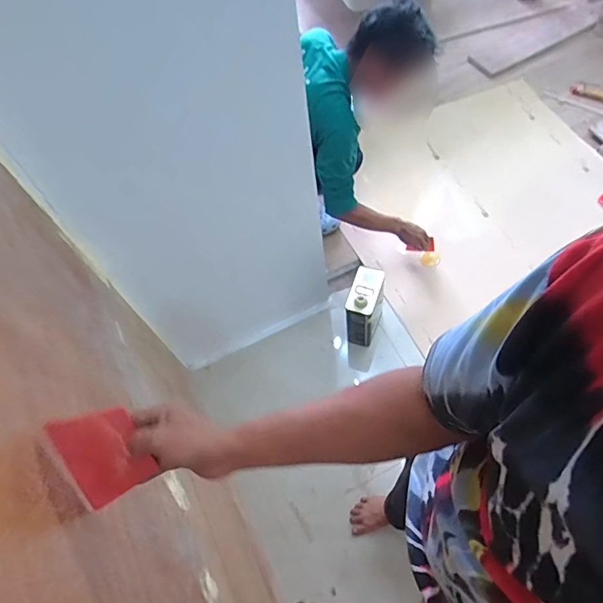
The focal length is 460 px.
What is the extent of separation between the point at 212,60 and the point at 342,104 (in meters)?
0.450

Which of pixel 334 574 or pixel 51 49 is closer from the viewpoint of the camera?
pixel 51 49

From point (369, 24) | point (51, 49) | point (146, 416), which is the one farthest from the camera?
point (369, 24)

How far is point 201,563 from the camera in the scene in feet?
2.438

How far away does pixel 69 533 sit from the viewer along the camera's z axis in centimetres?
45.4

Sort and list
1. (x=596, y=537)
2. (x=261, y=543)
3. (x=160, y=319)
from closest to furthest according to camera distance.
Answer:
(x=596, y=537) → (x=261, y=543) → (x=160, y=319)

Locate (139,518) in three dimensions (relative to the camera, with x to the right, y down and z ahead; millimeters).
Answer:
(-218, 295, 624)

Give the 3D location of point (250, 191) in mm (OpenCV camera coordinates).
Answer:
(-134, -295, 1303)

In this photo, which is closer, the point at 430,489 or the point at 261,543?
the point at 430,489

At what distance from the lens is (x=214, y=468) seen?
0.466 m

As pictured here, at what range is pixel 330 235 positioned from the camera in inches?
70.05

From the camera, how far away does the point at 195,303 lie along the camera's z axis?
60.77 inches

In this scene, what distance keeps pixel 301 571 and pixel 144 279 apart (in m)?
0.966

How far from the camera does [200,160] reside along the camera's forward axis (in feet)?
4.109

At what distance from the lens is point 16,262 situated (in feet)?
2.196

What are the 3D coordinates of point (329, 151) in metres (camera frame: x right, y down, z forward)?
(0.087, -0.432, 1.385)

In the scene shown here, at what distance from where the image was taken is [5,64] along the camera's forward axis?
3.650 feet

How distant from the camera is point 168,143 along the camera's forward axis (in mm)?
1223

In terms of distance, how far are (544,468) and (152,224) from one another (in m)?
1.311

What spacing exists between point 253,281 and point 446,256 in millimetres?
781

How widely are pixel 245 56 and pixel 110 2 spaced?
29.0 centimetres

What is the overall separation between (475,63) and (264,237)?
1.394 m

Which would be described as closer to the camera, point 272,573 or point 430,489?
point 430,489
